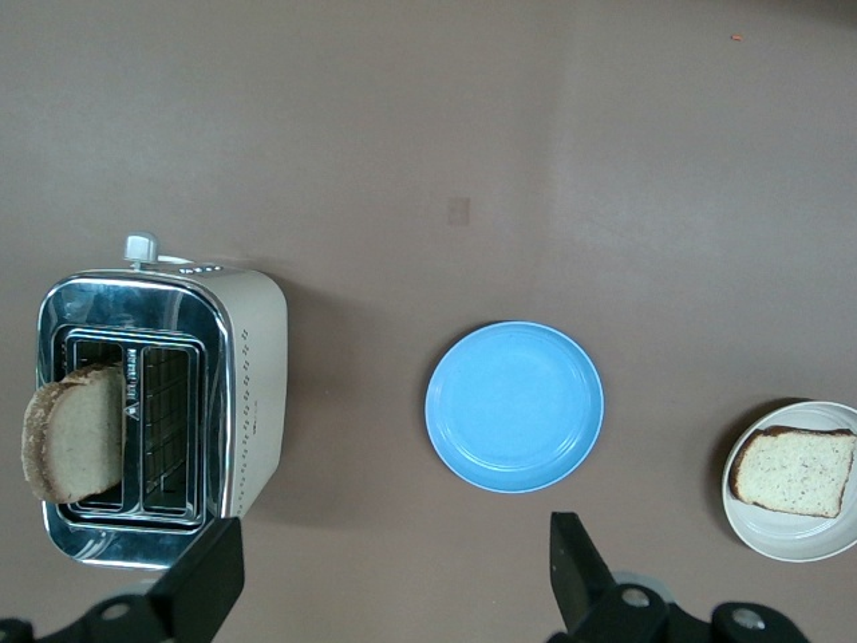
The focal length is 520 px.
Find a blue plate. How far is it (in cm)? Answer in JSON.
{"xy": [516, 395], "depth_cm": 59.2}
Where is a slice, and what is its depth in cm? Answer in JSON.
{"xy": [786, 469], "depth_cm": 59.2}
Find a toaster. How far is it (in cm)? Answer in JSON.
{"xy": [194, 335], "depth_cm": 39.8}
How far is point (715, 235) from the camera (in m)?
0.572
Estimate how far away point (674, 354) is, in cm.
59.3
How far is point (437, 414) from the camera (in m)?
0.587
